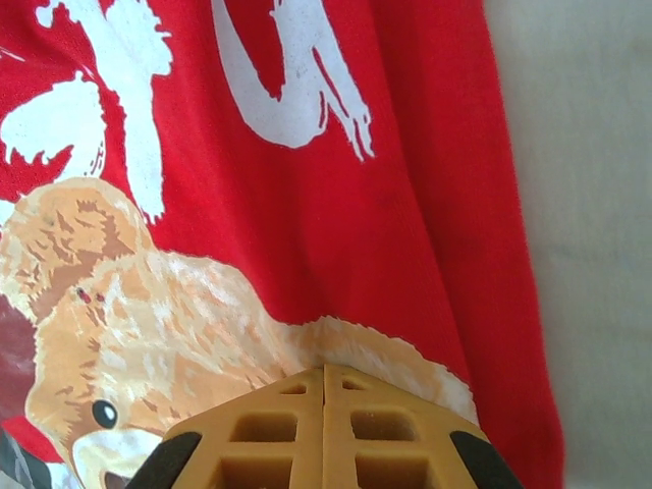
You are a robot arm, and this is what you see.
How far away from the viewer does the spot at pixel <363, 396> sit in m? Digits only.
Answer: 0.076
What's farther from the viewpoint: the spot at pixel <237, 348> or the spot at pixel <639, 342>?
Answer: spot at pixel <237, 348>
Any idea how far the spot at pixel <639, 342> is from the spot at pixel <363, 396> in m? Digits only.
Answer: 0.049
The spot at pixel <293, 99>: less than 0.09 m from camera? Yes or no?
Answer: Yes
